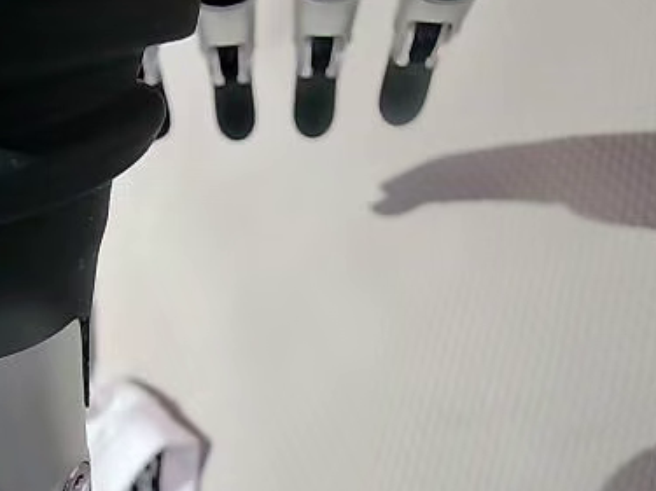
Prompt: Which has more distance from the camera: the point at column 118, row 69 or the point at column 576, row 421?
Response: the point at column 576, row 421

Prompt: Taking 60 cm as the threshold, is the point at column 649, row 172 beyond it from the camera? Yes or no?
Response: no

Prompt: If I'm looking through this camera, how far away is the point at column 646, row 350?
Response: 22.2 cm

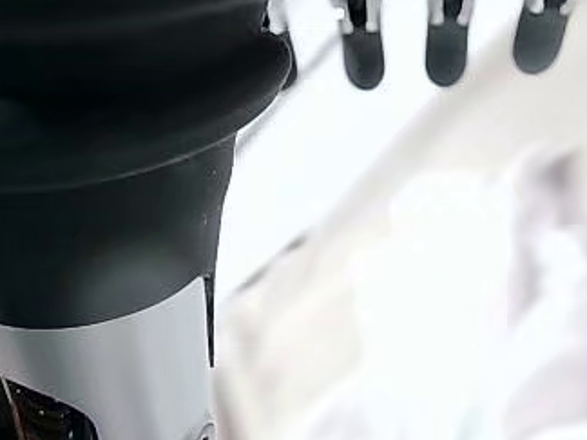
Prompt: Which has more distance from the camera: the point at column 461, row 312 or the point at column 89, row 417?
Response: the point at column 461, row 312

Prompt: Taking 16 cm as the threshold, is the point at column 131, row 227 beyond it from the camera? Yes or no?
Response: no

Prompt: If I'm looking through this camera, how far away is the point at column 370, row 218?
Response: 43.2 cm

